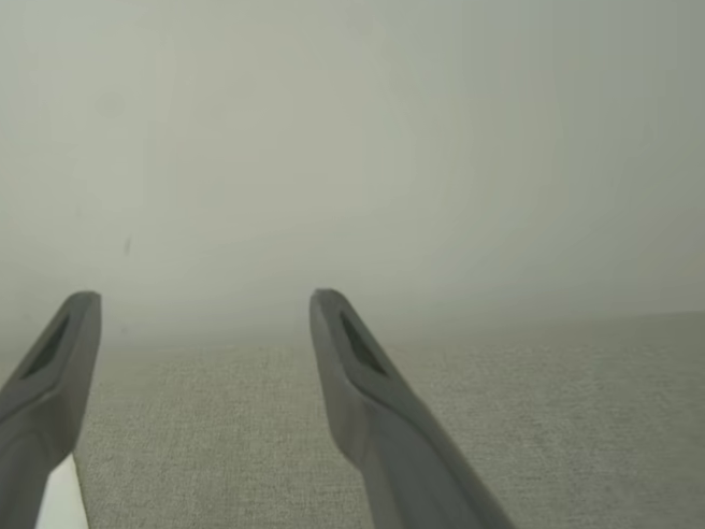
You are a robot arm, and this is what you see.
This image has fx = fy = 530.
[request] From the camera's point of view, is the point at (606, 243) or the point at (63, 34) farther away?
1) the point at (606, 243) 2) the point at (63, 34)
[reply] 1)
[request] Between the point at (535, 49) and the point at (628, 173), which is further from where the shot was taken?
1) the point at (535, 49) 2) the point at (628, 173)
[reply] 2)
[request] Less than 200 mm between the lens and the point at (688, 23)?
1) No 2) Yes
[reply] 1)
